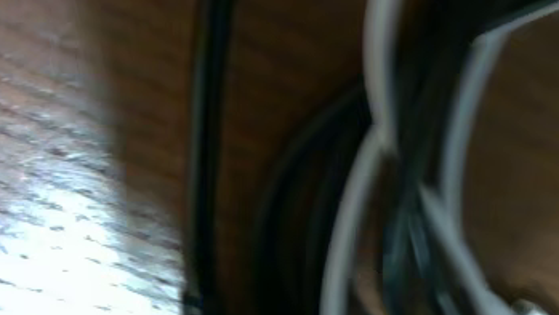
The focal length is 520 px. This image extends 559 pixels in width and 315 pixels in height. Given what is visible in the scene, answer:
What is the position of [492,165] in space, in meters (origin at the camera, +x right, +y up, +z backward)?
(0.038, -0.001, -0.089)

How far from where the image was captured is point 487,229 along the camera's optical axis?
0.09 m

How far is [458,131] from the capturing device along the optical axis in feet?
0.28

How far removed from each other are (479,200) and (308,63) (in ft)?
0.13

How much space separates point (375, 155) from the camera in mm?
85

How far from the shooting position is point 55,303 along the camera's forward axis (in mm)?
92

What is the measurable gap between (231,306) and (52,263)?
30 mm

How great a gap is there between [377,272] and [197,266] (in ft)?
0.10

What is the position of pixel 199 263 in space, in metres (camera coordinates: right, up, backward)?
(-0.013, -0.018, -0.091)

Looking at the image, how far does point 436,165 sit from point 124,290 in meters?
0.06

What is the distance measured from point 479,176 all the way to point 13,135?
0.245ft

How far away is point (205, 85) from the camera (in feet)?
0.27

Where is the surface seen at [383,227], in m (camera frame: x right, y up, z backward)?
(0.018, -0.012, -0.089)

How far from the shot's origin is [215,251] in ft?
0.30

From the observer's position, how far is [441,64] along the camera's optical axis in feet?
0.26

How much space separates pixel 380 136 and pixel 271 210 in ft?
0.07

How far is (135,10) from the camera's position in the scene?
0.258ft

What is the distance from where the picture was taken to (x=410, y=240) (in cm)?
8.8
